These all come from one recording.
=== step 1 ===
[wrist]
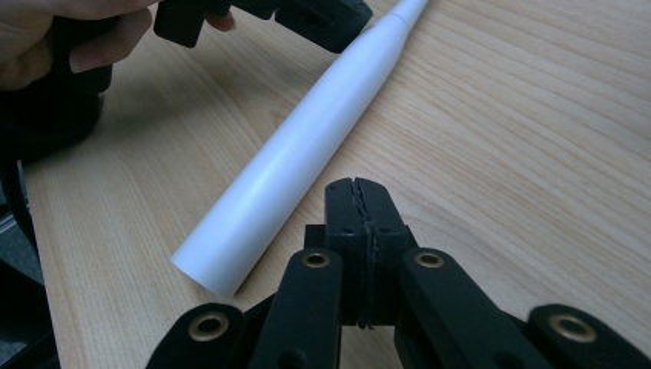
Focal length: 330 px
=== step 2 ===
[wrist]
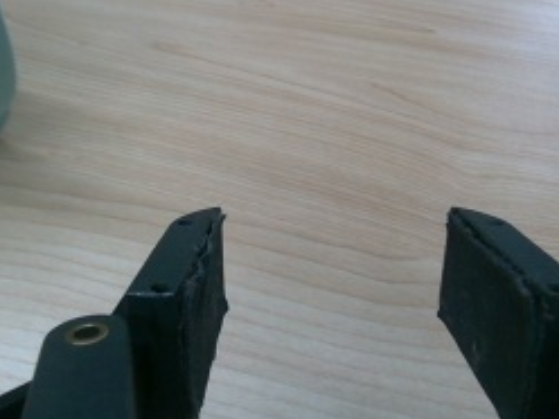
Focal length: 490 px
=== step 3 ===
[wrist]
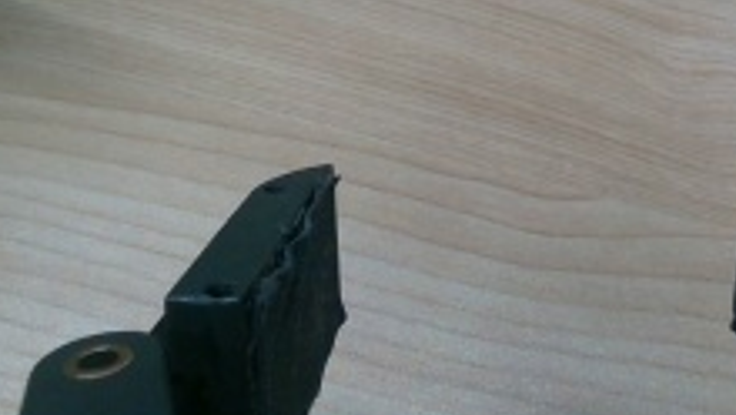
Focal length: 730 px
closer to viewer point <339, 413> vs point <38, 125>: point <339, 413>
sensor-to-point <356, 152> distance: 18 centimetres
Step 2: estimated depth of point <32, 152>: 21 centimetres
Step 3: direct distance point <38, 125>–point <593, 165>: 13 centimetres
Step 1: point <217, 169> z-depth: 16 centimetres
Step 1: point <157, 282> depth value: 13 centimetres
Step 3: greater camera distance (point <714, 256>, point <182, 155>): point <182, 155>
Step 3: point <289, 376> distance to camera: 8 centimetres
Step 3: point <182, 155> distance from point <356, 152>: 4 centimetres
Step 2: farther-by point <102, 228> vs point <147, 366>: 11 centimetres
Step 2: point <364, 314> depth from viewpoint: 16 centimetres
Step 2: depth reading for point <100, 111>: 23 centimetres
